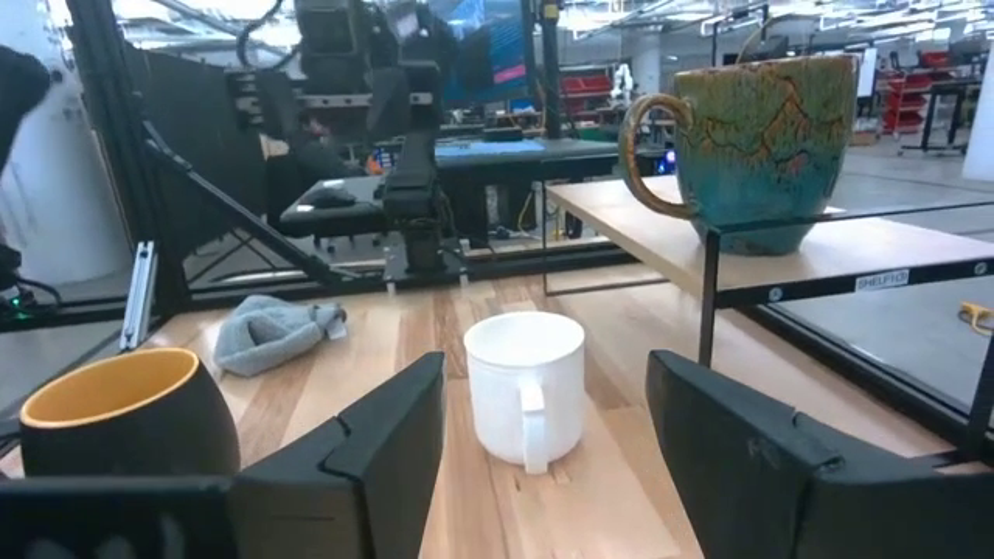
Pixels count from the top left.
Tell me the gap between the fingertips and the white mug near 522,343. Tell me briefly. 29.6cm.
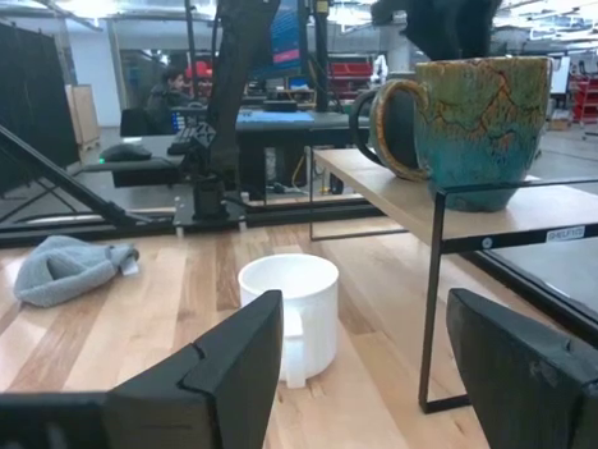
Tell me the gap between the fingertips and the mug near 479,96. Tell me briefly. 23.3cm.
